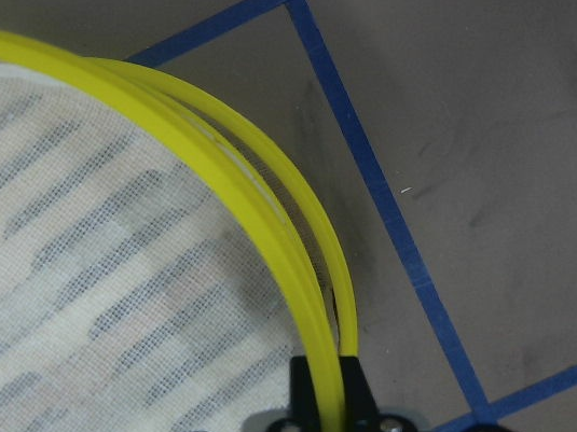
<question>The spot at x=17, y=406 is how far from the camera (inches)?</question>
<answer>7</answer>
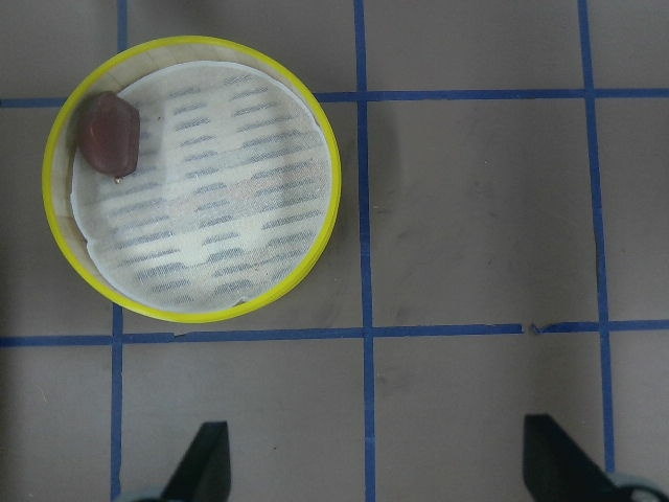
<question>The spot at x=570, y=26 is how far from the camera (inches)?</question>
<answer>20</answer>
